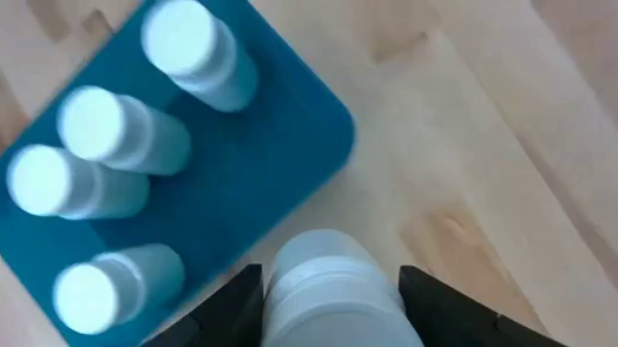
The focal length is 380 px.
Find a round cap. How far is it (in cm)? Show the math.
Position in the image: (179, 30)
Endpoints: (142, 38), (217, 38)
Size in pixels = 217 − 142 = 75 px
Actual size ≈ 3.2 cm
Depth = focal length × actual size ÷ size in pixels = 380 × 3.2 ÷ 75 = 16.2 cm
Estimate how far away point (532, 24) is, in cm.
19.8
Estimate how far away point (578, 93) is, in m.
0.20
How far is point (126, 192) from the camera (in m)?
0.20
